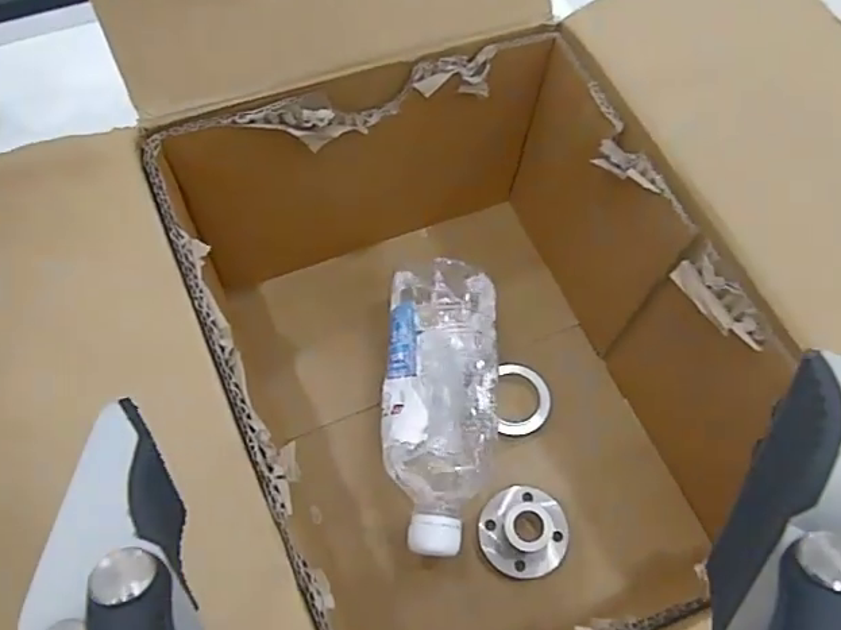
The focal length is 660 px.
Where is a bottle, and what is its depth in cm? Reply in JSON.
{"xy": [439, 389], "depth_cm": 37.3}
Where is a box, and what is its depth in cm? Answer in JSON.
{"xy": [691, 185], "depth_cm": 32.4}
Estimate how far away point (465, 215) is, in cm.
48.8
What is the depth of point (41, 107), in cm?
49.4
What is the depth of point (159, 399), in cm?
24.4
